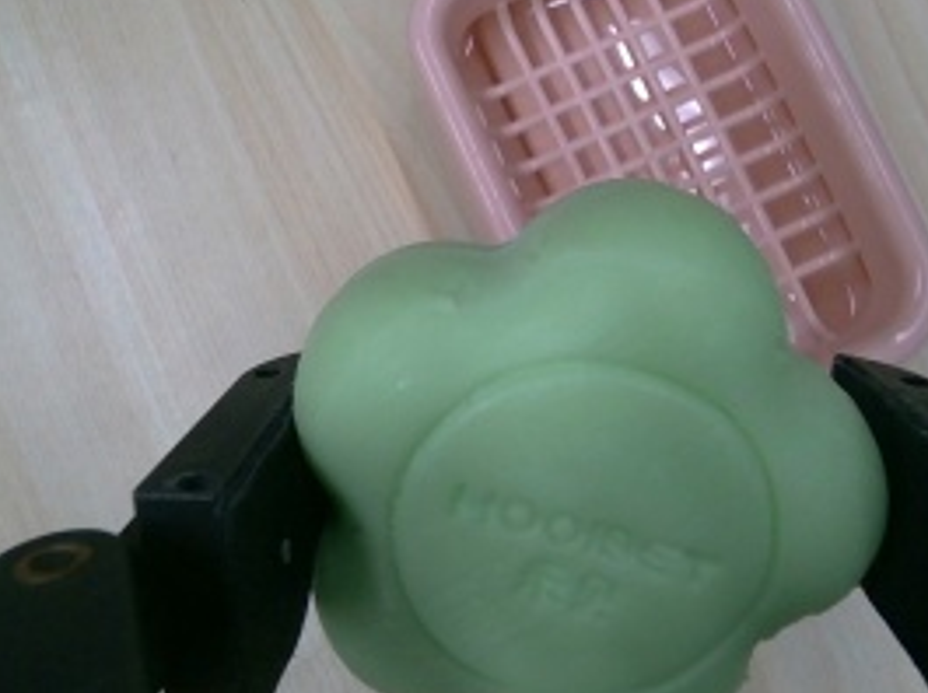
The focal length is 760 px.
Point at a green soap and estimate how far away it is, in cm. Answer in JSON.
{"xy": [593, 456], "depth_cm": 6.7}
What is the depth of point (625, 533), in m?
0.069
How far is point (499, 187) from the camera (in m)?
0.163
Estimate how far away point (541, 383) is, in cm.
6.6
